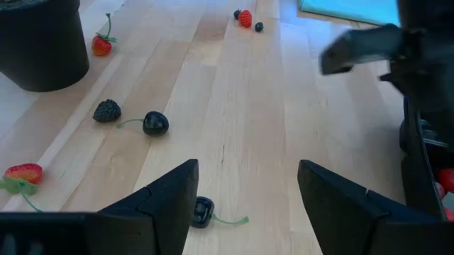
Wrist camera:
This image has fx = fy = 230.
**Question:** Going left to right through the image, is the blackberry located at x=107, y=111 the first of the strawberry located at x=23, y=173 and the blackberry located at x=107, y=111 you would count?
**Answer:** no

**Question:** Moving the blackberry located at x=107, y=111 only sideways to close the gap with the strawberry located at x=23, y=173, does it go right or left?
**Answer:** left

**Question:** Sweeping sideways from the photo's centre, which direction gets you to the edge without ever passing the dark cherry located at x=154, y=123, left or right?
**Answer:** right

